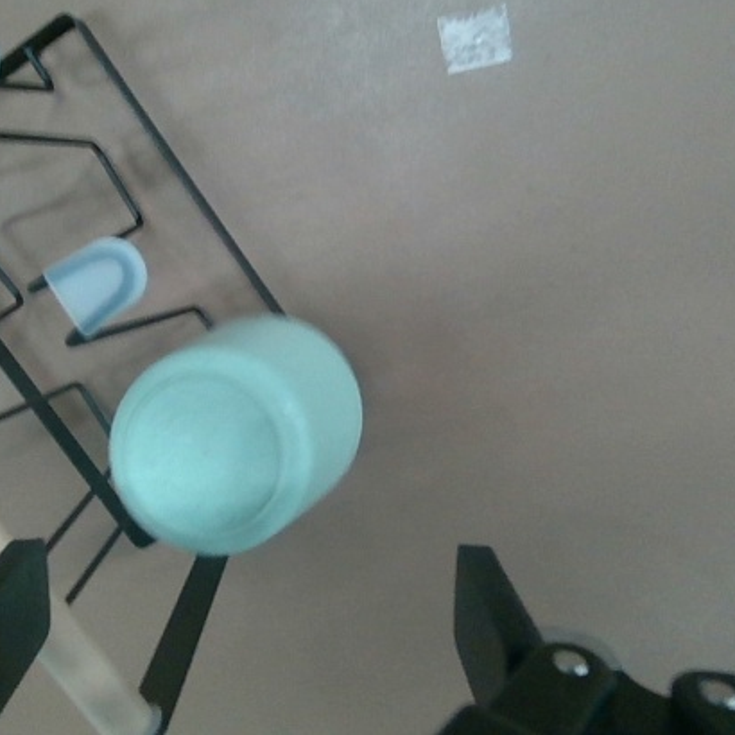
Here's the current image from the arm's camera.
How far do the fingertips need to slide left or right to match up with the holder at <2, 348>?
Measured sideways from the fingers, the position of the holder at <2, 348> is 5.4 inches to the left.
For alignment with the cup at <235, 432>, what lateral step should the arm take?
Centering the tool tip on the cup at <235, 432> calls for a sideways translation of 0.4 inches to the left.
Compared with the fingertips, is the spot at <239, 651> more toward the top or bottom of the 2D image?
The spot at <239, 651> is nearer the bottom of the 2D image than the fingertips.
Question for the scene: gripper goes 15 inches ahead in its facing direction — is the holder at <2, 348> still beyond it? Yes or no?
No.
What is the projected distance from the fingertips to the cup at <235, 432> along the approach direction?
The axial distance from the jaws to the cup at <235, 432> is 2.5 inches.
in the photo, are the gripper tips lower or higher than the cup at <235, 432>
In the photo, the gripper tips appear lower than the cup at <235, 432>.
